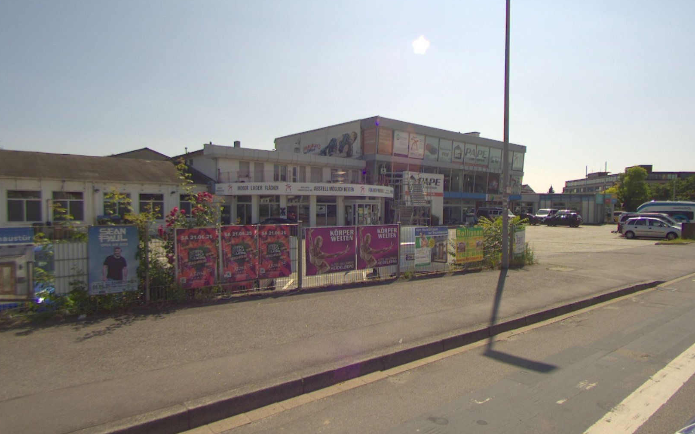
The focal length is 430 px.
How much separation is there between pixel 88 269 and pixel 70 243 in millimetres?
370

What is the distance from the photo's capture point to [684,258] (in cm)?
1697

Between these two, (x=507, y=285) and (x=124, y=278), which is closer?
(x=124, y=278)

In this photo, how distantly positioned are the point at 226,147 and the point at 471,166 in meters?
31.9

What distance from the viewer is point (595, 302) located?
8037 mm

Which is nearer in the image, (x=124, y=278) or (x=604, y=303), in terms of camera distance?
(x=124, y=278)

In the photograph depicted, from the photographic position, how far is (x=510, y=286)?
856 centimetres

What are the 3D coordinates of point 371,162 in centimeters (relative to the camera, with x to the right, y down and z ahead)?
(264, -567, 4654)

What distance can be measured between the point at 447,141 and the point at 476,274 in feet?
139

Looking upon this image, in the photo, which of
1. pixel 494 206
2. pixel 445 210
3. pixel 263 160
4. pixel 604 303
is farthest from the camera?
pixel 445 210

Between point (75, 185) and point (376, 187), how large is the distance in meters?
21.0

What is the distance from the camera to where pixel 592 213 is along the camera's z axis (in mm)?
59529

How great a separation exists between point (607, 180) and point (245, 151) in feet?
190

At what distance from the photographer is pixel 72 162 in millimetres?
32681

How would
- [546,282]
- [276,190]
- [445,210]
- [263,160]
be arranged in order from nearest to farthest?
[546,282] → [276,190] → [263,160] → [445,210]

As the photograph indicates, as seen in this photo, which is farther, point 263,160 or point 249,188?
point 263,160

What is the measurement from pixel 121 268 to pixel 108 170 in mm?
30618

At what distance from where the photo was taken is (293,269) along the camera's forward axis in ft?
24.3

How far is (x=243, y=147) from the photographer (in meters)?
34.8

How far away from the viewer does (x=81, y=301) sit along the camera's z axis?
5352 millimetres

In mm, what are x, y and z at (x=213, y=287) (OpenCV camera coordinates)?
(-2101, 1060, 6690)

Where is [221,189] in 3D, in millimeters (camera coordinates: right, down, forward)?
(-9586, -2028, 32365)

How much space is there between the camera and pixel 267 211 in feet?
106
